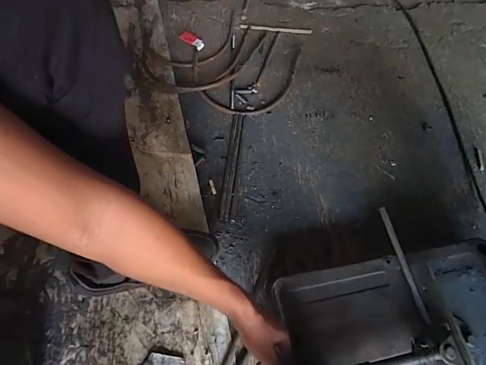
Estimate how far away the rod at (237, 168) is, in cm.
73.3
